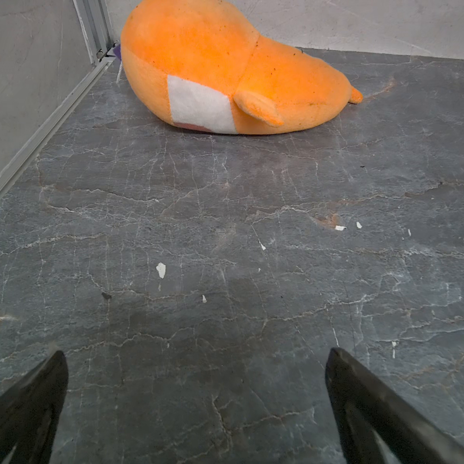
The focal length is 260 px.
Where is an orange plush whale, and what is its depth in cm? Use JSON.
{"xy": [222, 81], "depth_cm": 19.1}
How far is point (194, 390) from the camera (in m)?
0.135
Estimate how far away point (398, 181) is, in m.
0.211
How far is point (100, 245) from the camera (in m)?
0.187
